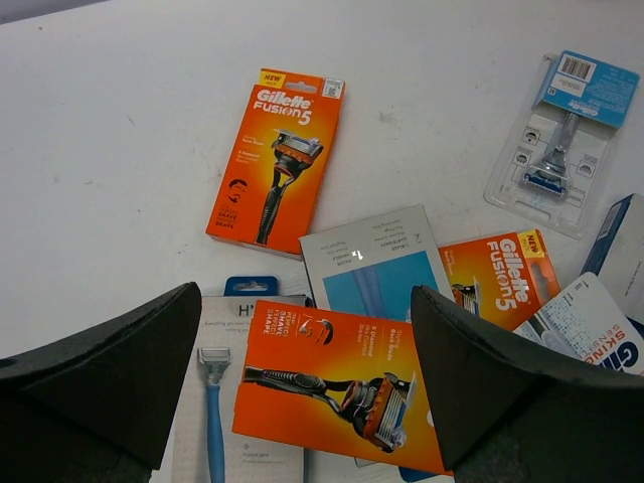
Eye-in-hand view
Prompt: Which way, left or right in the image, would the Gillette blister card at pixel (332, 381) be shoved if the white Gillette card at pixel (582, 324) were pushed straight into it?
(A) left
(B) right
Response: A

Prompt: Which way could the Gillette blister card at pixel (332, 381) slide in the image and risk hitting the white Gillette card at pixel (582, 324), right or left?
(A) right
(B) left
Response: A

